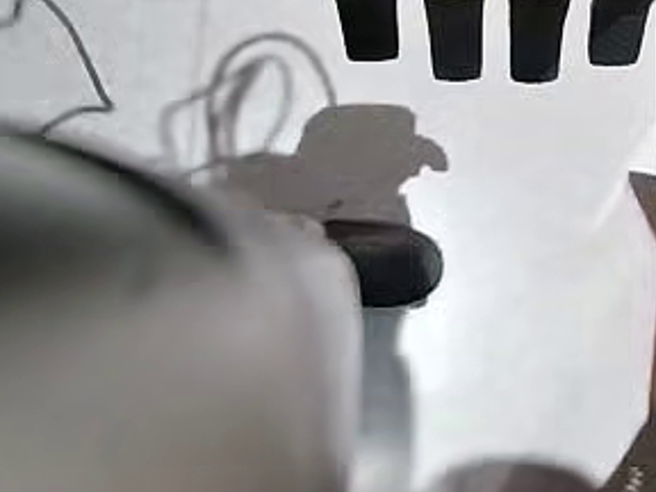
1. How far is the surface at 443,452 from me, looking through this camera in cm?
The surface at 443,452 sits about 61.5 cm away.
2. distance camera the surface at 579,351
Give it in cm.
It's roughly 61.6 cm from the lens.
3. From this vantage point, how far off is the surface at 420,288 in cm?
It's 60.4 cm away.
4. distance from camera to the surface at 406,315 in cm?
It's roughly 61.9 cm from the lens.
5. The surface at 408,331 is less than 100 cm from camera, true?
yes
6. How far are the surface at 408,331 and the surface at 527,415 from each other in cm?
They're about 12.0 cm apart.
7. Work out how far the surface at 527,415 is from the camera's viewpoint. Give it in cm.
It's roughly 61.7 cm from the lens.
